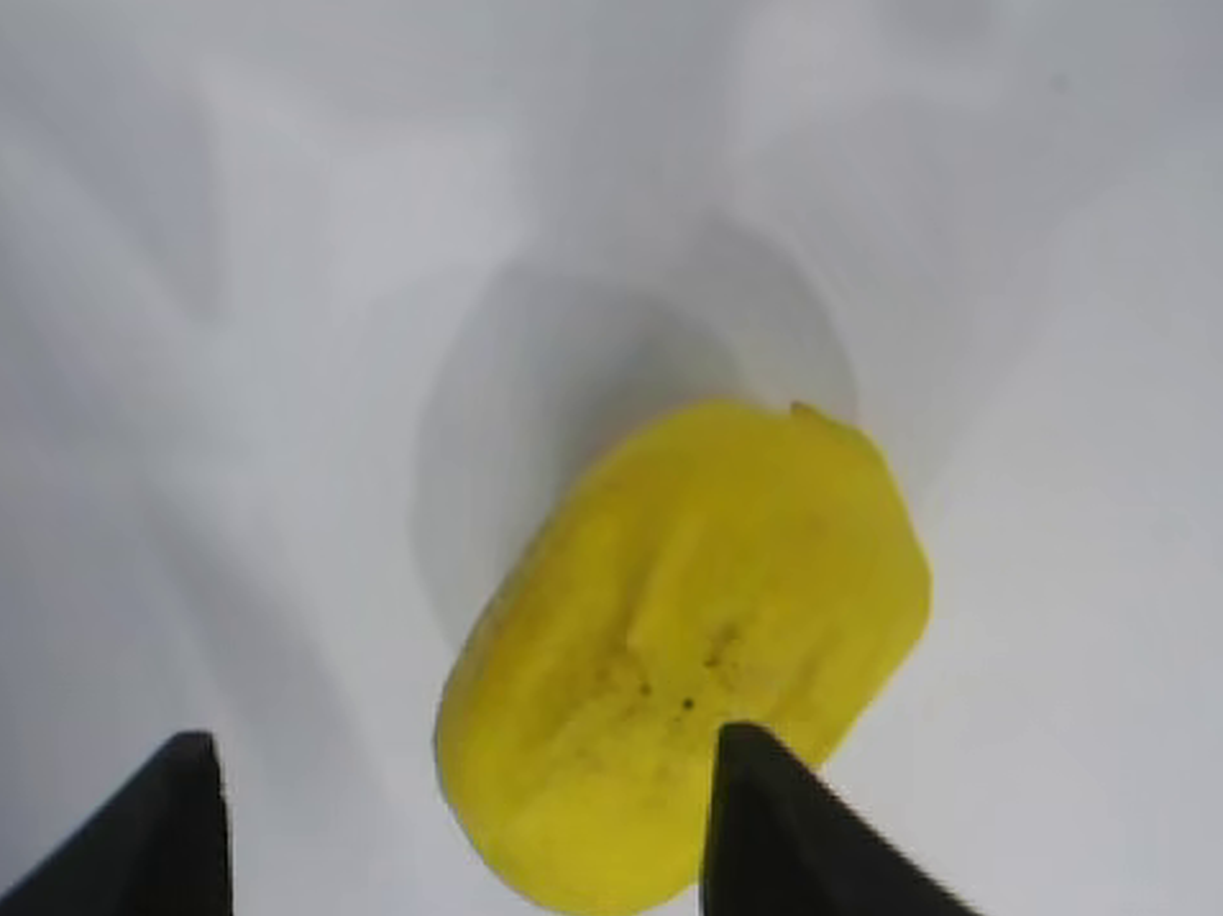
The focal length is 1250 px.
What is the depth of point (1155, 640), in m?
0.164
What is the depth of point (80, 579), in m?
0.203
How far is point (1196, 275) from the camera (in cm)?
15.0
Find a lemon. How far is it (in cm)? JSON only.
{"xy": [727, 571], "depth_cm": 14.0}
